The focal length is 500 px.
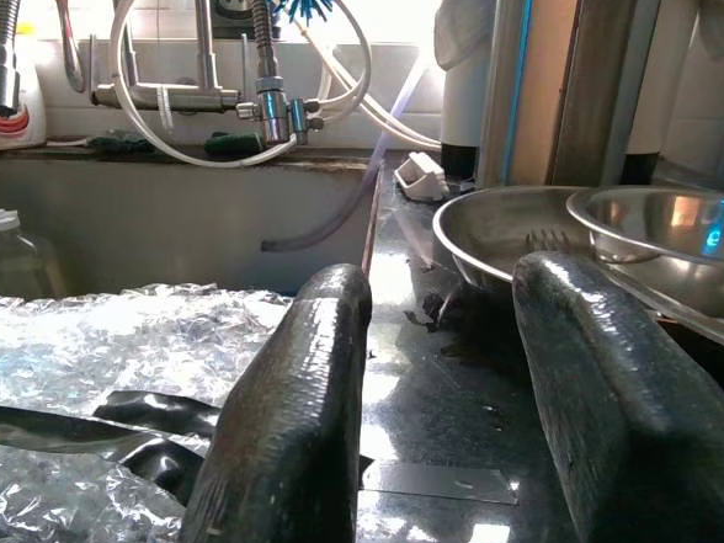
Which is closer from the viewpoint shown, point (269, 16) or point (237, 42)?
point (269, 16)

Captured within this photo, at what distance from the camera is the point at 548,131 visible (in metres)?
0.361

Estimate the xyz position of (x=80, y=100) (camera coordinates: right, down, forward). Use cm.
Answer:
(-35.5, -21.6, 61.7)

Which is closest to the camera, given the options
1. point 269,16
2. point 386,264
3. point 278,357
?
point 278,357

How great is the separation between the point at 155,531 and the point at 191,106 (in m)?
0.520

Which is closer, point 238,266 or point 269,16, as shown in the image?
point 269,16

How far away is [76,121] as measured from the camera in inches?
24.64

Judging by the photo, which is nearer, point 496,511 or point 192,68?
point 496,511

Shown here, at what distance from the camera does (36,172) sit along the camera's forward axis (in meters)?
0.584

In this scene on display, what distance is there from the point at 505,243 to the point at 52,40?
612mm

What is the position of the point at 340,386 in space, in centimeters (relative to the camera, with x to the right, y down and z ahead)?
(-0.3, 1.4, 6.2)

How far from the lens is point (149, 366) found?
16.0cm

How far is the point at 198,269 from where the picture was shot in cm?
61.8

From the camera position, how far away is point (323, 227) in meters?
0.584

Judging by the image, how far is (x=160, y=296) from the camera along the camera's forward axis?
0.625ft

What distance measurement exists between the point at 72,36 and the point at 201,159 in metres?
0.232

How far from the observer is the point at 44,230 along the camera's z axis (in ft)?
2.004

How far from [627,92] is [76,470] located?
386 mm

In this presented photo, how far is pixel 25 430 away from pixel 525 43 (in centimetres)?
35.6

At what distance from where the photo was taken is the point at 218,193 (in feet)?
1.897

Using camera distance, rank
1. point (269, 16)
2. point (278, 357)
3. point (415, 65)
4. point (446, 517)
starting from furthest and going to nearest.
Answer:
1. point (415, 65)
2. point (269, 16)
3. point (446, 517)
4. point (278, 357)

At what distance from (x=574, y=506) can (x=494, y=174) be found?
33.8 cm

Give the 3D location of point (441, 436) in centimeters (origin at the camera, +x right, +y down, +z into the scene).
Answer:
(2.6, 5.5, 16.4)
